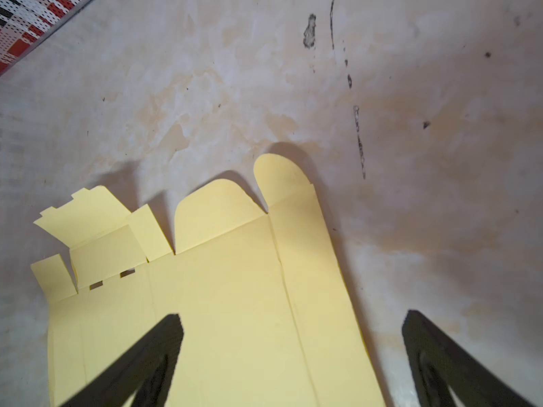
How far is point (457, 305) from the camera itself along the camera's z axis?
4.13 inches

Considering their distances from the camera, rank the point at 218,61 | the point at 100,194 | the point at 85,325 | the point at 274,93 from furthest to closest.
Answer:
the point at 85,325
the point at 100,194
the point at 218,61
the point at 274,93

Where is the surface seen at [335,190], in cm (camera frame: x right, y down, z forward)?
(4.0, -0.8, 13.8)

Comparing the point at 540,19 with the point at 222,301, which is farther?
the point at 222,301

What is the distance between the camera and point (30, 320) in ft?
1.204

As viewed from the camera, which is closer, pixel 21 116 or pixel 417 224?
pixel 417 224

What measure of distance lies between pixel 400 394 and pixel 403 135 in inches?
5.09

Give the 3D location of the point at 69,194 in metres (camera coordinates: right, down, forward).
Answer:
(-0.262, -0.012, 0.322)

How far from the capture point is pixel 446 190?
109 mm

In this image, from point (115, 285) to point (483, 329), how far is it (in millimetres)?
300

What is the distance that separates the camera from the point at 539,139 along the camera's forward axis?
91 millimetres

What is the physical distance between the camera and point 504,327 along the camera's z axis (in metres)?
0.096

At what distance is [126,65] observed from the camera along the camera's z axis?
26.5cm

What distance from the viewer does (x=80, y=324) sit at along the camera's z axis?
27.3 cm

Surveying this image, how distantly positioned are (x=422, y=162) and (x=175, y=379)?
24.4cm

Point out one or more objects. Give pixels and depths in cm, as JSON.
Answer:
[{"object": "paper box", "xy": [223, 299], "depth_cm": 18.0}]

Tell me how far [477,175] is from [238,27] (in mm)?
192

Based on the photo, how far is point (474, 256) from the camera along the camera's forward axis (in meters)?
0.102
